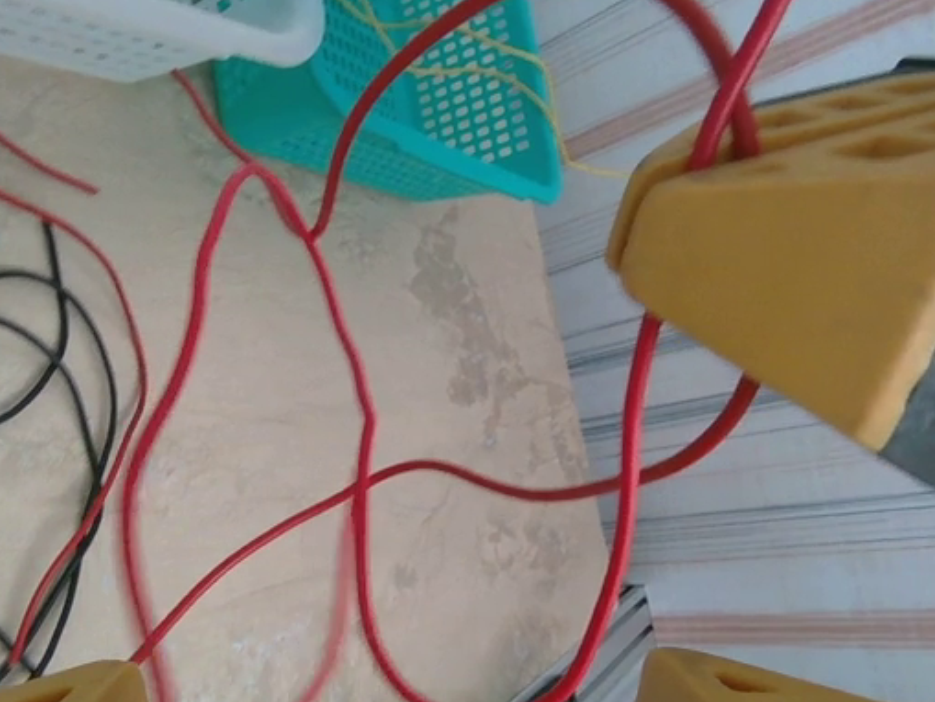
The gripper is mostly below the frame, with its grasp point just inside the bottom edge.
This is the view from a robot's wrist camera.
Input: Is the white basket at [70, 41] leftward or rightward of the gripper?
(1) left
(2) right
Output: 1
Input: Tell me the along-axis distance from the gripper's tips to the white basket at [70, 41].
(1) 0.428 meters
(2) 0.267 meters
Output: 2
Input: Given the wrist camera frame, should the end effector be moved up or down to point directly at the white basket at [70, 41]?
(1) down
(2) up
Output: 2
